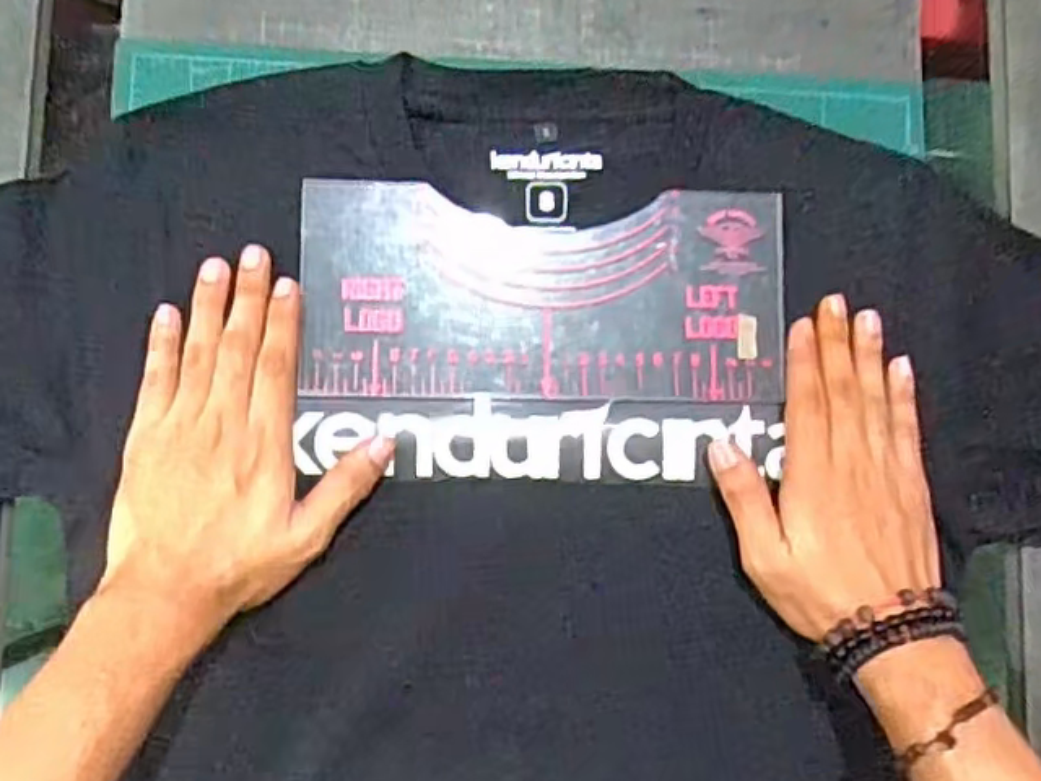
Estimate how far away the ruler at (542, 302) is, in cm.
49.9
